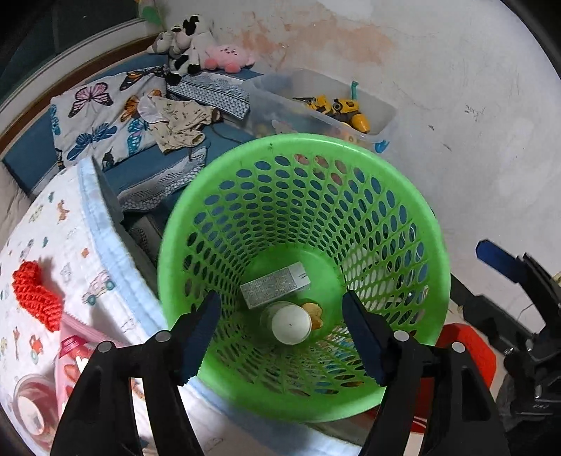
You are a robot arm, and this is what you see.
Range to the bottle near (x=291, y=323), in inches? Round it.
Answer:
10
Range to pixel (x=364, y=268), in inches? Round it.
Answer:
12
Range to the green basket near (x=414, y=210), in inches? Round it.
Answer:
8
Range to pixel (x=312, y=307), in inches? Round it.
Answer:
14
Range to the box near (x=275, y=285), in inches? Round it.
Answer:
13
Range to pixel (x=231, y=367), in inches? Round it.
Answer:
6
